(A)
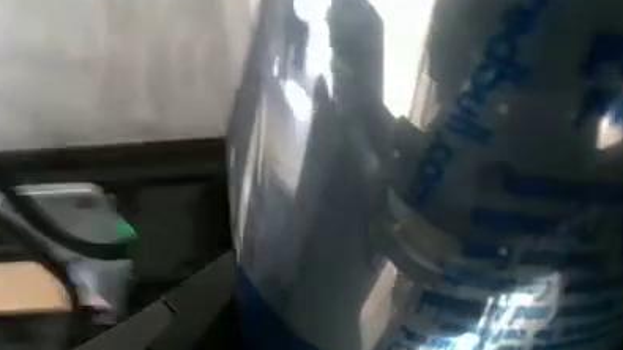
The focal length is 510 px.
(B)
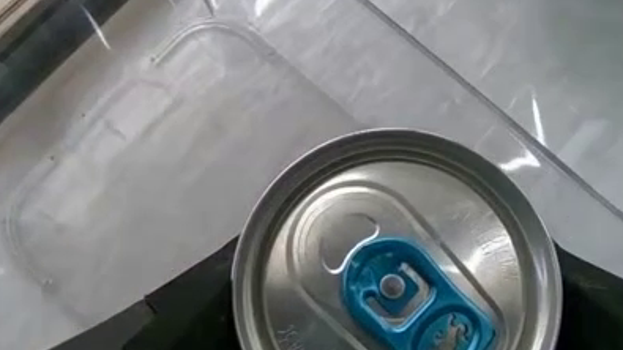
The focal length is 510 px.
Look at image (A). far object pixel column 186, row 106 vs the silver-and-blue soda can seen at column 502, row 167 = Pixel column 186, row 106
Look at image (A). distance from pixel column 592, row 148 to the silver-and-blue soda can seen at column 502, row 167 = 0.008 m
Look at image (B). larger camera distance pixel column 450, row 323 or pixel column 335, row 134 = Pixel column 335, row 134
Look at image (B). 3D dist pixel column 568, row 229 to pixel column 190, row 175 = 0.174 m
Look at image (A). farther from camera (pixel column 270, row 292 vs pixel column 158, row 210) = Pixel column 158, row 210
